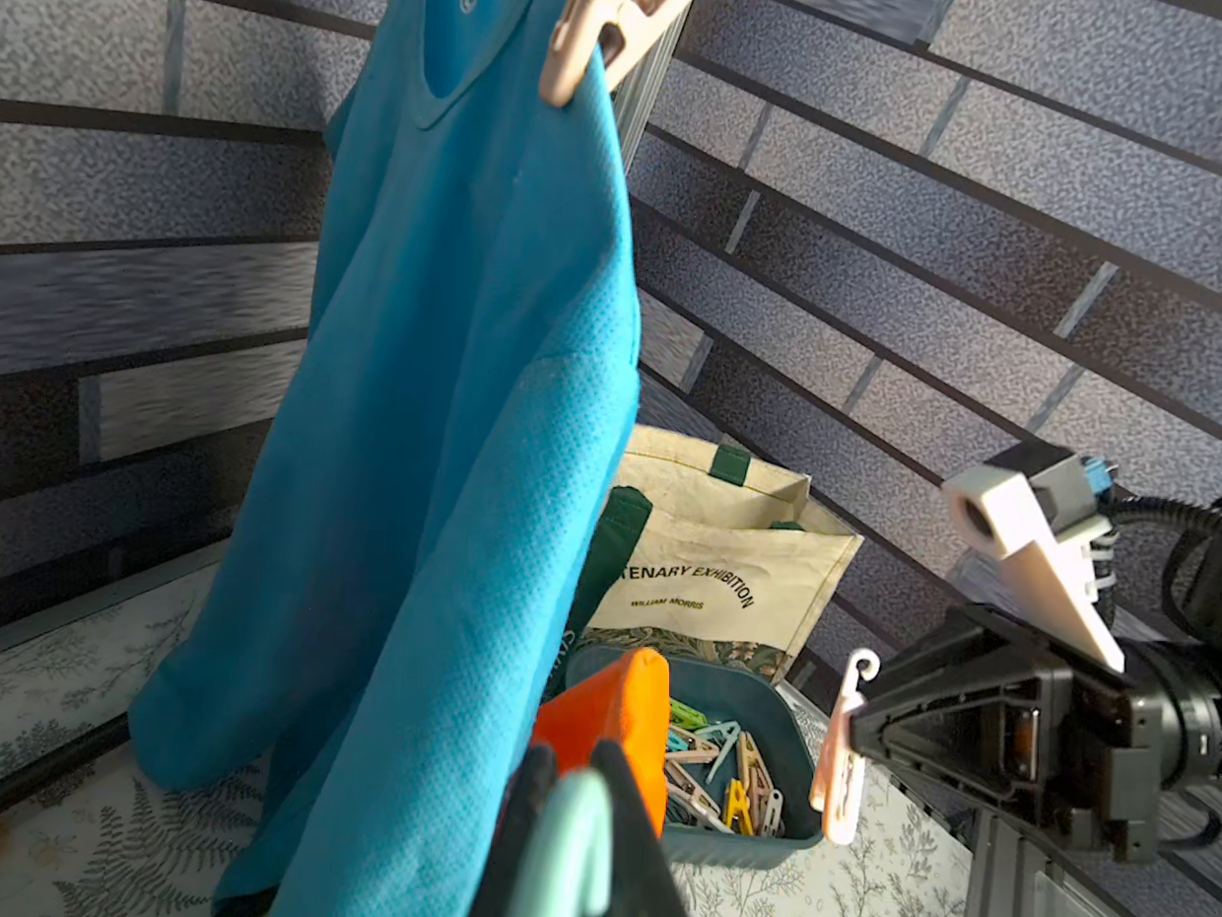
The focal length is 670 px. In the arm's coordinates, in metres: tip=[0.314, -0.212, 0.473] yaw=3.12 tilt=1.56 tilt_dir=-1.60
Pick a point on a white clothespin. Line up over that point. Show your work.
White clothespin: at (840, 780)
Going straight down, the gripper lands: below the image
Error right in the image ≈ 0.173 m
Error up in the image ≈ 0.126 m
Image right, in the arm's axes = (cos(yaw), sin(yaw)) = (cos(3.12), sin(3.12)) = (-1.000, 0.022)
Image up, in the arm's axes = (-sin(yaw), cos(yaw)) = (-0.022, -1.000)
Move = error right · image right + error up · image up = 0.173 · (-1.000, 0.022) + 0.126 · (-0.022, -1.000) = (-0.176, -0.122) m
Target = tip + move = (0.314, -0.212) + (-0.176, -0.122) = (0.138, -0.334) m
Length of the move = √((-0.176)² + (-0.122)²) = 0.214 m
Lined up to begin with (within 0.02 m)? 0.214 ≥ 0.02, so no
